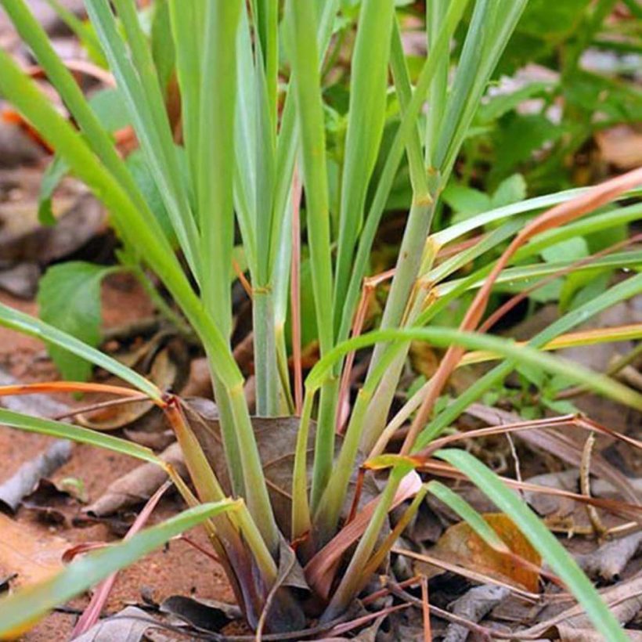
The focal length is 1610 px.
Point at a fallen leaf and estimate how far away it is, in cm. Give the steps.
Pixel: (158, 375)
Opposite edges: (101, 431), (184, 344)
Size in pixels = sqrt((184 - 101)^2 + (431 - 344)^2) = 120 px
Actual size: about 8.5 cm
Distance = focal length * actual size / size in pixels = 1610 * 8.5 / 120 = 114.0 cm
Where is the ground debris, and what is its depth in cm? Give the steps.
Pixel: (136, 485)
Opposite edges: (88, 514), (182, 455)
Size in pixels = sqrt((182 - 88)^2 + (514 - 455)^2) = 111 px
Actual size: about 6.9 cm
Distance = focal length * actual size / size in pixels = 1610 * 6.9 / 111 = 100.1 cm
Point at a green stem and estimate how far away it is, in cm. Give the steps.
Pixel: (363, 550)
Opposite edges: (330, 620), (404, 467)
Size in pixels = sqrt((404 - 330)^2 + (620 - 467)^2) = 170 px
Actual size: about 8.6 cm
Distance = focal length * actual size / size in pixels = 1610 * 8.6 / 170 = 81.4 cm
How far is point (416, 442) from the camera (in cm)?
78.1
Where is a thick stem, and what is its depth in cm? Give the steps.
Pixel: (254, 471)
Opposite edges: (233, 388), (274, 556)
Size in pixels = sqrt((274 - 233)^2 + (556 - 388)^2) = 173 px
Actual size: about 8.6 cm
Distance = focal length * actual size / size in pixels = 1610 * 8.6 / 173 = 80.0 cm
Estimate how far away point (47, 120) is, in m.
0.659
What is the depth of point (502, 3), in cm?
81.9
